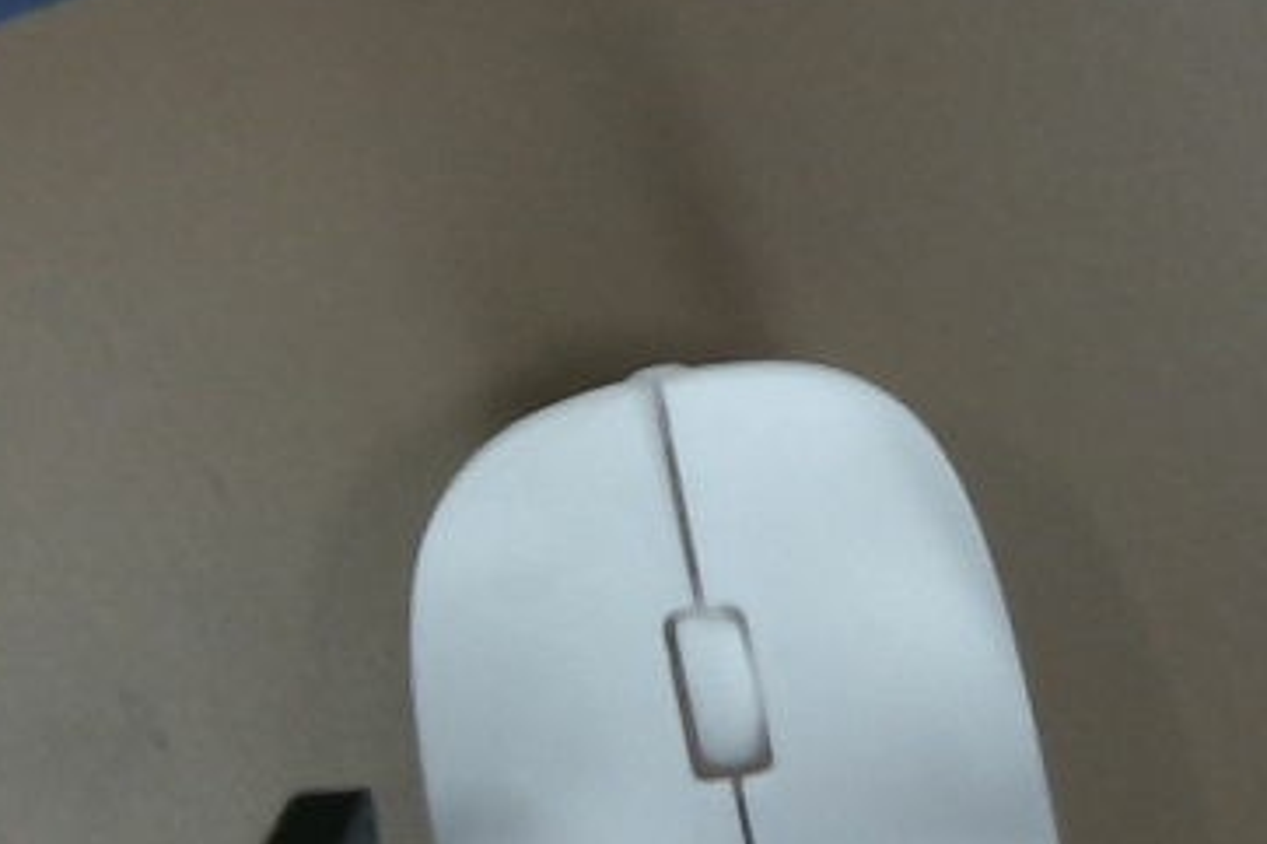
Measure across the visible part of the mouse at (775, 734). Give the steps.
Physical span ≈ 5.6 cm
Endpoints: (428, 793), (1026, 693)
Span in the image = √((1026 − 428)² + (793 − 693)²) = 606 px
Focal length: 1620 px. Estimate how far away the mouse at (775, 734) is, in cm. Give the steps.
Distance from the camera = focal length × physical span ÷ span in the image = 1620 × 5.6 ÷ 606 = 15.0 cm
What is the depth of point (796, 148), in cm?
16.4
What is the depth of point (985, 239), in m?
0.167
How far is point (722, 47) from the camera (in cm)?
16.2
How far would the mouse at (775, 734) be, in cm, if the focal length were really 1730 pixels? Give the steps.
Distance from the camera = focal length × physical span ÷ span in the image = 1730 × 5.6 ÷ 606 = 16.0 cm
